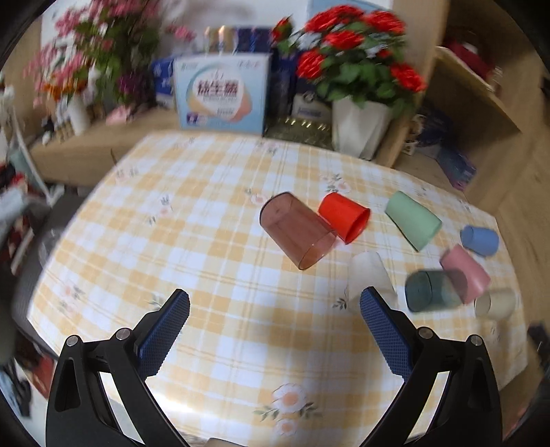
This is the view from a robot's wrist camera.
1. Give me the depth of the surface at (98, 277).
23.3 cm.
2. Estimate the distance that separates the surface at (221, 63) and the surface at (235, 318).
57.7 cm.
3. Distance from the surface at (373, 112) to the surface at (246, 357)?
51.4 cm.
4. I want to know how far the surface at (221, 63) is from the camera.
41.6 cm.
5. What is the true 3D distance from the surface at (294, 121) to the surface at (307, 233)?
54.5 cm.
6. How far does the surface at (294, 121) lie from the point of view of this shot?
65.0 cm.
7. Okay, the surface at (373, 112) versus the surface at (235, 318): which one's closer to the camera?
The surface at (235, 318).
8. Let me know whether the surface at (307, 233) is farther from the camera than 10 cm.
Yes.
